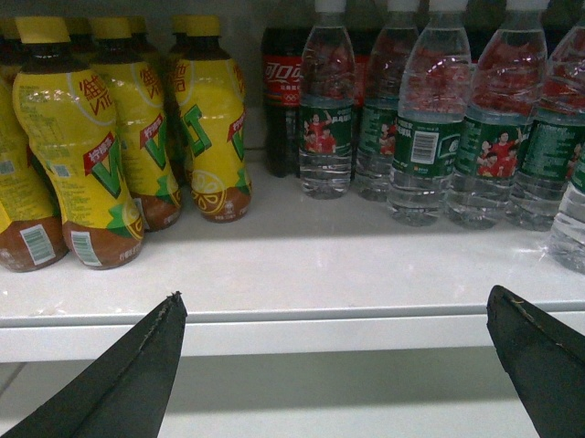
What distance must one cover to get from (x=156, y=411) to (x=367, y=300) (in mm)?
240

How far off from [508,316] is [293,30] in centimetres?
42.9

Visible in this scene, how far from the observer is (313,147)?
42.9 centimetres

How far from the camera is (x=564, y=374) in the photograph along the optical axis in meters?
0.075

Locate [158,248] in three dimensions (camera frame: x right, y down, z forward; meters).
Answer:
(-0.142, 0.018, 0.366)

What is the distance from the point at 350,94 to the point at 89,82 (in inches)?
10.06

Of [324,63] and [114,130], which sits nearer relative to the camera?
[114,130]

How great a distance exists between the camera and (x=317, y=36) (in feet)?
1.256

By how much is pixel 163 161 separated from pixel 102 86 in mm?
97

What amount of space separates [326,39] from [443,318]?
11.78 inches

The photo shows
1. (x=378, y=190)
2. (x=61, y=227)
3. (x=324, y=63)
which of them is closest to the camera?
(x=61, y=227)

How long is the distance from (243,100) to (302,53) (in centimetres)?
11.5

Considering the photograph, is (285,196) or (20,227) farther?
(285,196)

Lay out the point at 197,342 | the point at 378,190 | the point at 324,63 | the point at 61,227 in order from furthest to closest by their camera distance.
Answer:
the point at 378,190 > the point at 324,63 > the point at 61,227 > the point at 197,342

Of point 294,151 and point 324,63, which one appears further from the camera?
point 294,151

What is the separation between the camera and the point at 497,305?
0.095 m

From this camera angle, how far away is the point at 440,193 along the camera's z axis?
1.277 ft

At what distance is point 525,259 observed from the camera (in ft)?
1.157

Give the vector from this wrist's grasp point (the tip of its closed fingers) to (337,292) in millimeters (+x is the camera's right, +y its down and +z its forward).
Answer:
(23, 30, 213)

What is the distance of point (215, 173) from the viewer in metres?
0.374

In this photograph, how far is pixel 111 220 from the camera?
1.032 feet

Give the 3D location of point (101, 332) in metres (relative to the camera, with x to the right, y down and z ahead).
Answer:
(-0.155, 0.080, 0.284)

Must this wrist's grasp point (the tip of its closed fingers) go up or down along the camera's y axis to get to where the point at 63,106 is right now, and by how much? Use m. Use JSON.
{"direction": "up", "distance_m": 0.111}

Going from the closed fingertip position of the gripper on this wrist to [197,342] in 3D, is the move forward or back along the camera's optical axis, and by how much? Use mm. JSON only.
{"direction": "forward", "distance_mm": 189}

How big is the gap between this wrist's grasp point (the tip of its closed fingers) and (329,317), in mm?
203

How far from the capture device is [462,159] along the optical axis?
372mm

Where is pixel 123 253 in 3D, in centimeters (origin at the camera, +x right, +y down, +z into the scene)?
(-16.1, 2.1, 33.4)
